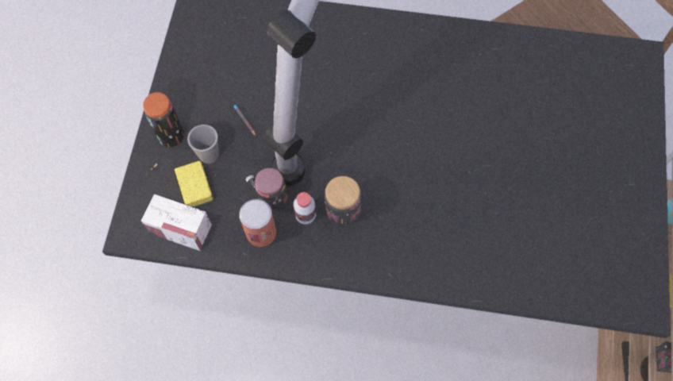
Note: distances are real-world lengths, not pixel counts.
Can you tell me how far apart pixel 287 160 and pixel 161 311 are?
1.103 metres

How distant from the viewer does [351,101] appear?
176.7 cm

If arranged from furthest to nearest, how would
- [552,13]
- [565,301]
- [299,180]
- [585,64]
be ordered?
1. [552,13]
2. [585,64]
3. [299,180]
4. [565,301]

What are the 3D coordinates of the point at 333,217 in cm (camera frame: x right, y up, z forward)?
(-0.6, -5.8, 161.1)

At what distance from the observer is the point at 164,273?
2.522 meters

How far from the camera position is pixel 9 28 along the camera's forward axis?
9.612 ft

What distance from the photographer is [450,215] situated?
5.408 feet

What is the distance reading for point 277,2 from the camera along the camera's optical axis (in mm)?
1884

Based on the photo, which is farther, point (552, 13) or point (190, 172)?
point (552, 13)

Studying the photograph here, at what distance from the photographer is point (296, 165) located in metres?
1.649

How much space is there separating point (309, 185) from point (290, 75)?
0.405m

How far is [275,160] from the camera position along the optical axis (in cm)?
166.8

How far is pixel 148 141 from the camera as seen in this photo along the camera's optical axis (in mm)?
1731

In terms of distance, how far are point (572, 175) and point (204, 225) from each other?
836 millimetres

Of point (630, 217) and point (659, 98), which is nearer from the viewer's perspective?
point (630, 217)

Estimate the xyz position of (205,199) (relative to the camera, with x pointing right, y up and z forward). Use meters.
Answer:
(-0.293, -0.020, 1.646)

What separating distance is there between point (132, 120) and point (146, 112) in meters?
1.228
